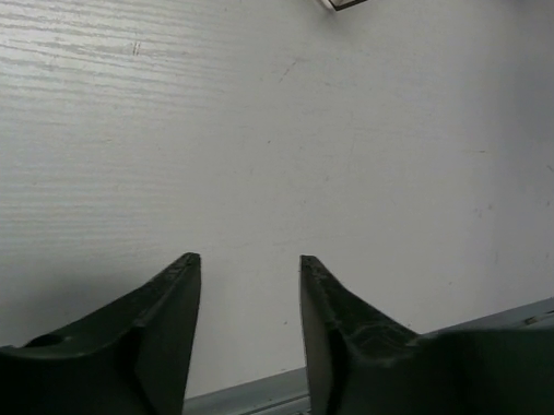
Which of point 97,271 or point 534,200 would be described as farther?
point 534,200

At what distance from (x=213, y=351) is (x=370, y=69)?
0.716 ft

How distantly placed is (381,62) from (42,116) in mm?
224

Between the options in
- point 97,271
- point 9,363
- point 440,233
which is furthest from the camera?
point 440,233

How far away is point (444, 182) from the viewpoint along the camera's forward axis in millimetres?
360

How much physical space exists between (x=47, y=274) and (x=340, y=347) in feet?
0.61

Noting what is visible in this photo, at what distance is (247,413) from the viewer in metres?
0.28

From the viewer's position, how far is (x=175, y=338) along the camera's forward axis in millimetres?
105

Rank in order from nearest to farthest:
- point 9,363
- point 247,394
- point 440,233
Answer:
point 9,363, point 247,394, point 440,233

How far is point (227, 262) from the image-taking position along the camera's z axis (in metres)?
0.26

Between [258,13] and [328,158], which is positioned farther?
[328,158]

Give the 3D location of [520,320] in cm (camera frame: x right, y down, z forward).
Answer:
(25.4, 11.8, 44.9)

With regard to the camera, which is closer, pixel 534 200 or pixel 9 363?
pixel 9 363

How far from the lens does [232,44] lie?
0.815 ft

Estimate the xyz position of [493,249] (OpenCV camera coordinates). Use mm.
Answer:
(204, 40, 407)

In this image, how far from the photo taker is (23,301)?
20.6 centimetres

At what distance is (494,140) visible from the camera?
1.274ft

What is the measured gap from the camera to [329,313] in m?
0.09

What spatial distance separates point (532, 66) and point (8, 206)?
442 mm

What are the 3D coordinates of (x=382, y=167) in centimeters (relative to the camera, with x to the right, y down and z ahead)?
(7.8, -2.9, 32.1)

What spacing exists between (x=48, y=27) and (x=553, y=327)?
1.809 feet

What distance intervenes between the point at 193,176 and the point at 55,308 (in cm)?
10.1

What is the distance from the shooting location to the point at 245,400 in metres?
0.28
